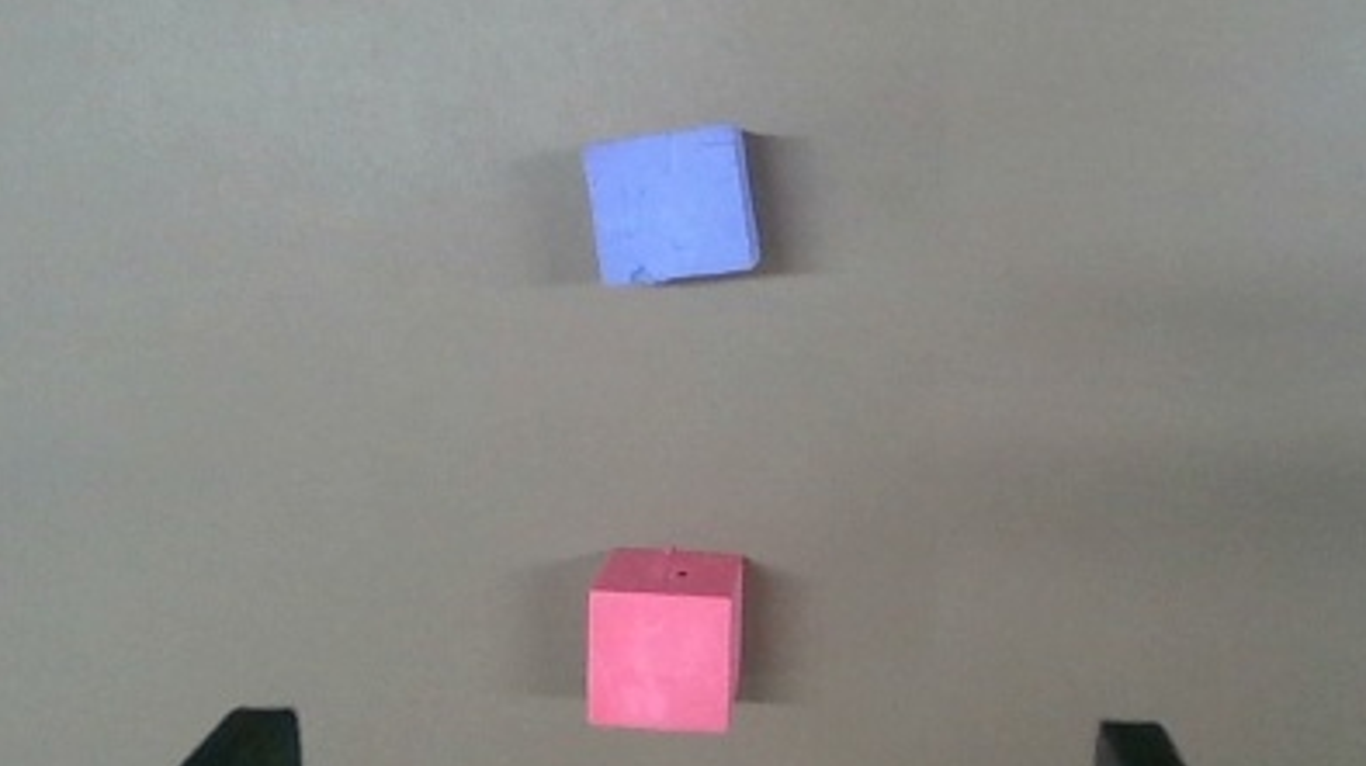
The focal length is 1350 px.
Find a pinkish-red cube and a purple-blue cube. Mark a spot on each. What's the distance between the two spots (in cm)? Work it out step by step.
Pinkish-red cube: at (663, 642), depth ~ 56.1 cm
Purple-blue cube: at (670, 209), depth ~ 54.2 cm
Difference in the image plane ~ 18.0 cm
Depth difference = 56.1 - 54.2 = 1.9 cm
Total distance = sqrt(difference in the image plane**2 + depth difference**2) = sqrt(18.0**2 + 1.9**2) = 18.1 cm
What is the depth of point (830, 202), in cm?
59.8
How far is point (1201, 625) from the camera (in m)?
0.609
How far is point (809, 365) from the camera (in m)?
0.606
